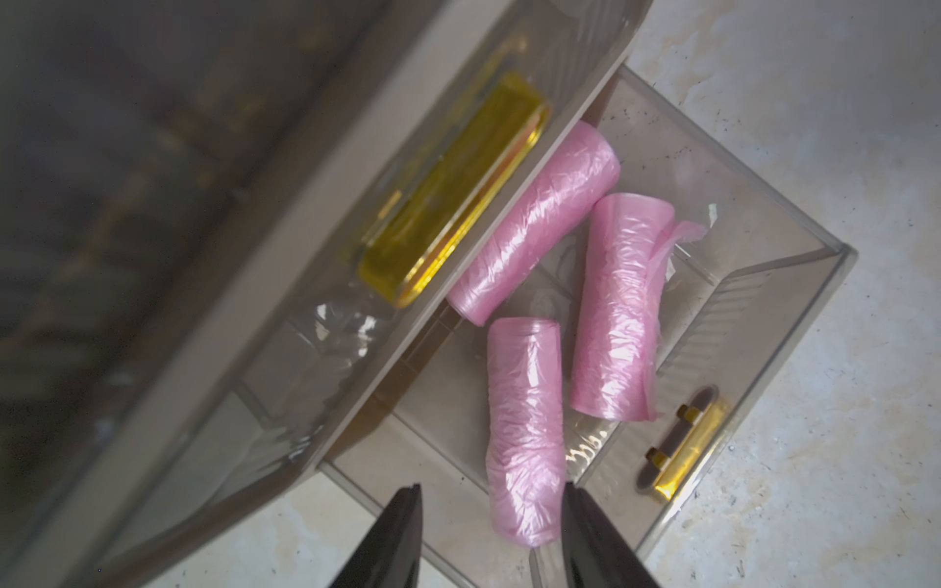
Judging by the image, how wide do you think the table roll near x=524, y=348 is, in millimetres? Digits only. 31
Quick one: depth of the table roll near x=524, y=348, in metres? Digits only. 0.143
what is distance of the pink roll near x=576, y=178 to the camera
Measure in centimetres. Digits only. 14.8
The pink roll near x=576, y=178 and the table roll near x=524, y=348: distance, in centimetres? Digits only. 7.5
